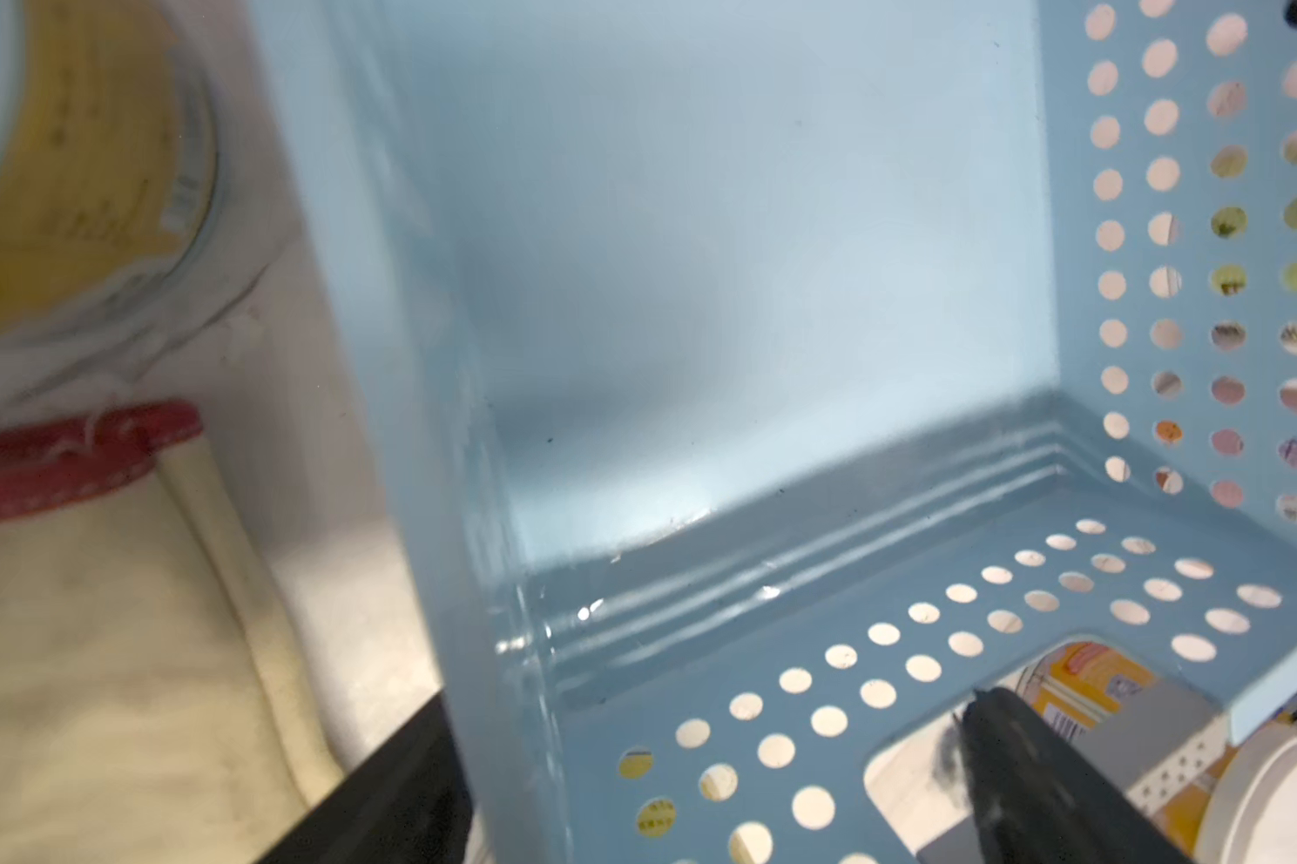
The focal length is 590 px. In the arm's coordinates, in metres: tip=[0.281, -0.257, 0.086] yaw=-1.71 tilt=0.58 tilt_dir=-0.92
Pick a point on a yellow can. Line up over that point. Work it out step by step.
Yellow can: pixel (64, 143)
Spot straight below the gripper: (628, 575)
Error right in the image ≈ -0.080 m
Error up in the image ≈ 0.080 m
Image right, in the arm's axes = (cos(yaw), sin(yaw)) = (cos(-1.71), sin(-1.71)) = (-0.139, -0.990)
Image up, in the arm's axes = (-sin(yaw), cos(yaw)) = (0.990, -0.139)
Move = error right · image right + error up · image up = -0.080 · (-0.139, -0.990) + 0.080 · (0.990, -0.139) = (0.090, 0.068) m
Goal = tip + move = (0.281, -0.257) + (0.090, 0.068) = (0.371, -0.189) m
Distance to move = √(0.090² + 0.068²) = 0.113 m
Lined up already (within 0.02 m)? 0.113 ≥ 0.02, so no
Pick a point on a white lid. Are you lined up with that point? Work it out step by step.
White lid: pixel (1272, 828)
Spot straight below the gripper: (628, 575)
Error right in the image ≈ 0.172 m
Error up in the image ≈ -0.075 m
Image right, in the arm's axes = (cos(yaw), sin(yaw)) = (cos(-1.71), sin(-1.71)) = (-0.139, -0.990)
Image up, in the arm's axes = (-sin(yaw), cos(yaw)) = (0.990, -0.139)
Move = error right · image right + error up · image up = 0.172 · (-0.139, -0.990) + (-0.075) · (0.990, -0.139) = (-0.098, -0.160) m
Goal = tip + move = (0.281, -0.257) + (-0.098, -0.160) = (0.183, -0.417) m
Distance to move = √((-0.098)² + (-0.160)²) = 0.188 m
Lined up (within 0.02 m)? 0.188 ≥ 0.02, so no
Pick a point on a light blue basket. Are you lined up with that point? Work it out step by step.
Light blue basket: pixel (749, 313)
Spot straight below the gripper: (628, 575)
Error right in the image ≈ 0.034 m
Error up in the image ≈ 0.064 m
Image right, in the arm's axes = (cos(yaw), sin(yaw)) = (cos(-1.71), sin(-1.71)) = (-0.139, -0.990)
Image up, in the arm's axes = (-sin(yaw), cos(yaw)) = (0.990, -0.139)
Move = error right · image right + error up · image up = 0.034 · (-0.139, -0.990) + 0.064 · (0.990, -0.139) = (0.059, -0.043) m
Goal = tip + move = (0.281, -0.257) + (0.059, -0.043) = (0.340, -0.300) m
Distance to move = √(0.059² + (-0.043)²) = 0.073 m
Lined up (within 0.02 m)? 0.073 ≥ 0.02, so no
